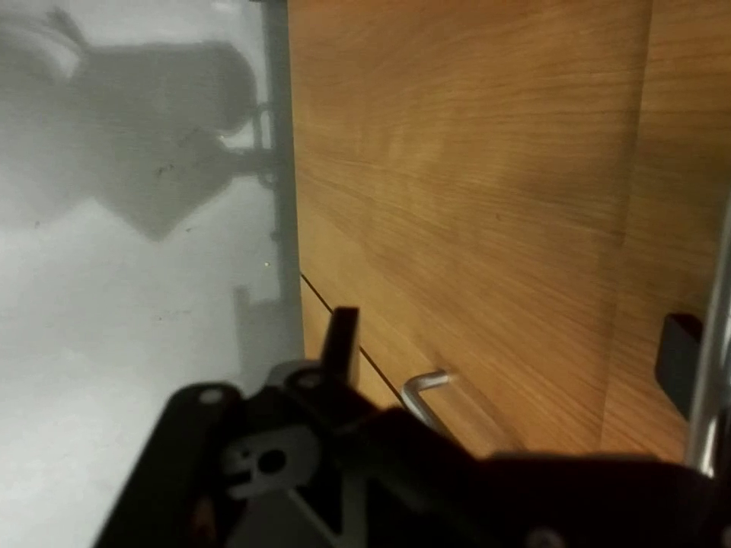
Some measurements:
Estimate how far pixel <639, 100> lies from pixel <717, 338> in the physical scene.
A. 151 mm
B. 90 mm
B.
Relative to the camera, is pixel <360, 169> nearer than pixel <639, 100>?
A. No
B. Yes
A.
Compute the depth of pixel <134, 167> in camera coordinates.
A. 412 mm
B. 106 mm
C. 812 mm
D. 210 mm
C.
Estimate how far from the lens pixel <142, 150> is.
A. 8357 mm
B. 1760 mm
C. 808 mm
D. 3835 mm
C.
Does pixel <539, 182> fall at a range of less than 540 mm from the camera?
A. No
B. Yes
B.
From this vantage point, how far off is pixel <717, 338>?
A. 117 mm
B. 48 mm
C. 75 mm
D. 184 mm
A.
How far apart are pixel <360, 169> and pixel <134, 167> in real space, point to point?
A. 465 mm
B. 731 mm
A.
